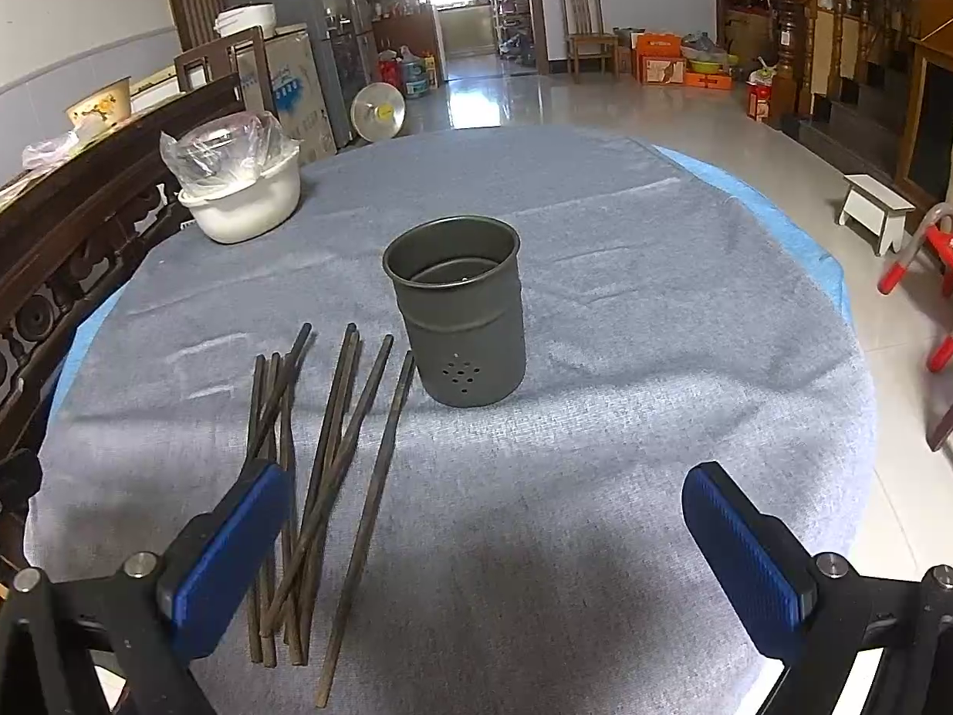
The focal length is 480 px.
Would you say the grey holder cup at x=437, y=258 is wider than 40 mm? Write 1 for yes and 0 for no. 1
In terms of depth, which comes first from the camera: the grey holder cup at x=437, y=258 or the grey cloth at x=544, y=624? grey cloth
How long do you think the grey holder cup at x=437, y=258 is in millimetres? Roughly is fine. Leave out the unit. 122
